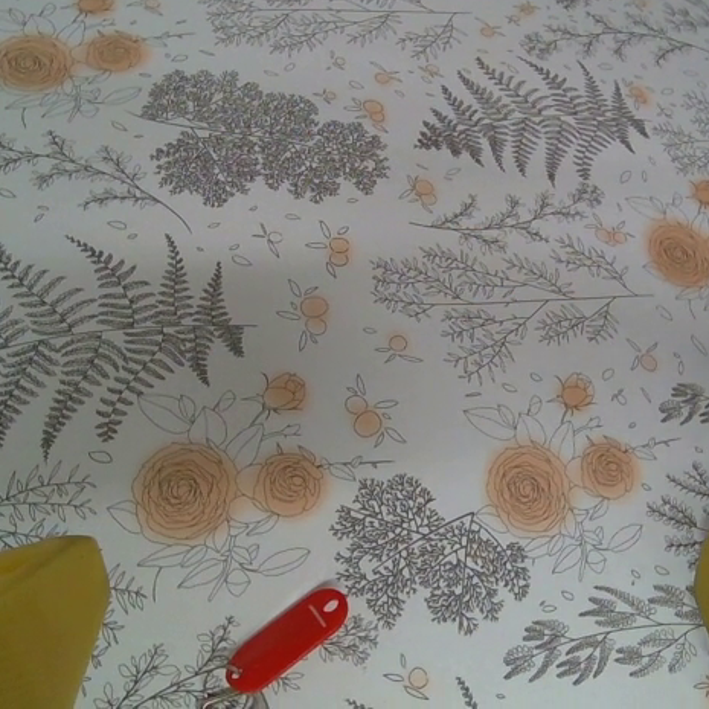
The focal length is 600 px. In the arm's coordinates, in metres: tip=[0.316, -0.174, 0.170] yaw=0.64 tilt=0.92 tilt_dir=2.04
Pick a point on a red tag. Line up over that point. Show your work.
Red tag: at (317, 616)
Where the gripper would land: (312, 603)
Offset right in the image ≈ 0.002 m
Offset up in the image ≈ -0.005 m
Image right, in the arm's axes = (cos(yaw), sin(yaw)) = (cos(0.64), sin(0.64)) = (0.802, 0.597)
Image up, in the arm's axes = (-sin(yaw), cos(yaw)) = (-0.597, 0.802)
Move = offset right · image right + offset up · image up = 0.002 · (0.802, 0.597) + (-0.005) · (-0.597, 0.802) = (0.005, -0.003) m
Target = tip + move = (0.316, -0.174) + (0.005, -0.003) = (0.321, -0.177) m
Length of the move = √(0.005² + (-0.003)²) = 0.006 m
Lined up to begin with (within 0.02 m)? 0.006 < 0.02, so yes
